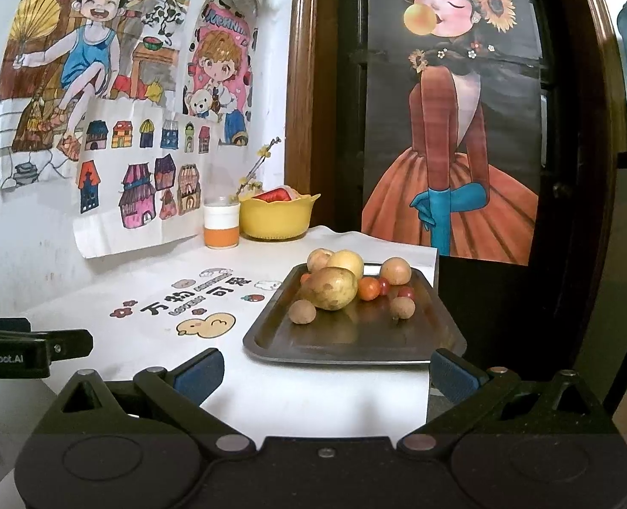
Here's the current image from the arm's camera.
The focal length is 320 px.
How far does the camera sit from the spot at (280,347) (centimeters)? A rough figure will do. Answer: ~30 centimeters
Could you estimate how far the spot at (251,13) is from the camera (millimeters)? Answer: ~685 millimeters
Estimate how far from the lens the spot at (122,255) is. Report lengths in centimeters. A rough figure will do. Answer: ~49 centimeters
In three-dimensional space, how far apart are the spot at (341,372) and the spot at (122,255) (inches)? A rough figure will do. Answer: ~17 inches
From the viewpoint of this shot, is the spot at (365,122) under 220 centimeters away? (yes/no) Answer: yes
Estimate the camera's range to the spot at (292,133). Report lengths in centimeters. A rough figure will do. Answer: ~85 centimeters
